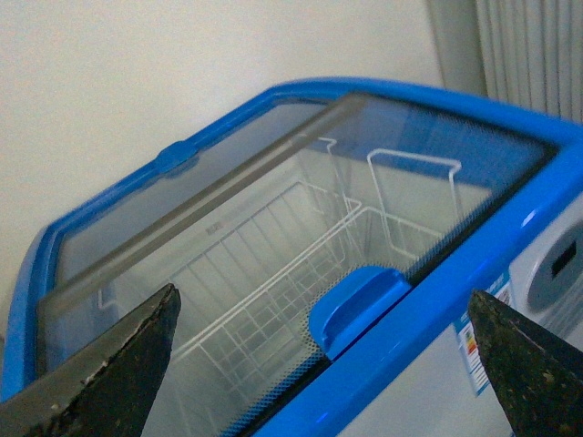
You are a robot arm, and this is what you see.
Should the hand be moved left or right to match up with the blue handle at (x=359, y=304)?
[A] right
[B] left
Answer: [A] right
Forward distance along the tool axis, fingertips to the blue handle at (x=359, y=304)?
[A] 6.5 cm
[B] 11.3 cm
Answer: [B] 11.3 cm
